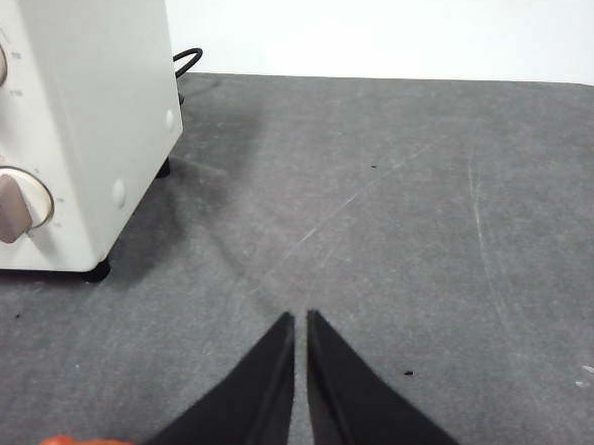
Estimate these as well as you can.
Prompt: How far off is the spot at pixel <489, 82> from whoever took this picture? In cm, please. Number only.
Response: 66.7

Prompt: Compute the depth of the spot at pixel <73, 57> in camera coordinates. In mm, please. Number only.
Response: 229

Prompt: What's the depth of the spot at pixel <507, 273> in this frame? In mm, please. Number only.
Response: 315

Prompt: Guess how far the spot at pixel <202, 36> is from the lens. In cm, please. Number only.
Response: 65.1

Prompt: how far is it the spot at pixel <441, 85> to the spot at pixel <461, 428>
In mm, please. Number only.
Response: 540

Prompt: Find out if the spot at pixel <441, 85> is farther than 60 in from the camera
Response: Nope.

